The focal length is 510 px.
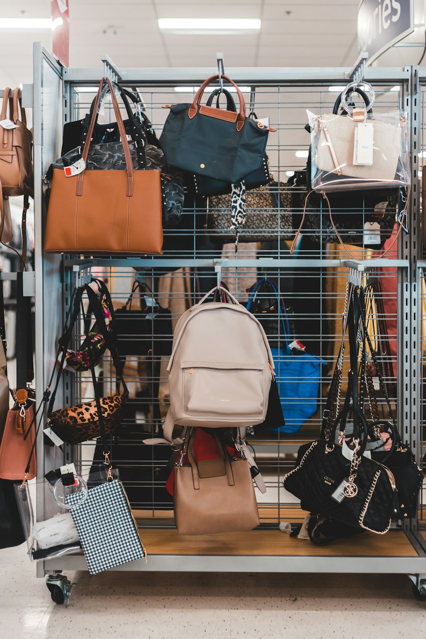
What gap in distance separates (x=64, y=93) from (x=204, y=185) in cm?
78

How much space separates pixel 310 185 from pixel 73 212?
0.99 m

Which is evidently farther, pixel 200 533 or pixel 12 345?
pixel 12 345

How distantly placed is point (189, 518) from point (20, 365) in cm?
95

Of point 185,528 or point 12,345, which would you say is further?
point 12,345

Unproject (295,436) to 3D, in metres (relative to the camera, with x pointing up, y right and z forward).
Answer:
(-0.86, 0.60, 3.72)

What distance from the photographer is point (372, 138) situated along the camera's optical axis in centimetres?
202

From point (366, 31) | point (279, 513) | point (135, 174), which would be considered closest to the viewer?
point (135, 174)

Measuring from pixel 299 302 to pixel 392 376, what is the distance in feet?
3.12

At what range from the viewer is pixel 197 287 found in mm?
3566

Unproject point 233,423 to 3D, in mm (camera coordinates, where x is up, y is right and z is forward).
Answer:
(-380, 75, 1857)

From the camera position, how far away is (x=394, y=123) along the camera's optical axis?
2.08m

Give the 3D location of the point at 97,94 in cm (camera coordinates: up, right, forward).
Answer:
(89, -46, 201)

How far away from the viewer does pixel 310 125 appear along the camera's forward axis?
208 centimetres

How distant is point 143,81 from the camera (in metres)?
2.27

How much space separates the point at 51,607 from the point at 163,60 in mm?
5731

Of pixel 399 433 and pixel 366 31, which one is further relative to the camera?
pixel 366 31

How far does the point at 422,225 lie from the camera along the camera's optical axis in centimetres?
216

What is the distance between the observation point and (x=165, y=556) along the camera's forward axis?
2.06 m

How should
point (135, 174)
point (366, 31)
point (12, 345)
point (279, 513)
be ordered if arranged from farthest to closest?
point (12, 345) → point (366, 31) → point (279, 513) → point (135, 174)

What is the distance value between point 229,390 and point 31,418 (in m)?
0.84

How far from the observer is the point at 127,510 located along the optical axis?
198 centimetres

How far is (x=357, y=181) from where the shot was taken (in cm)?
203
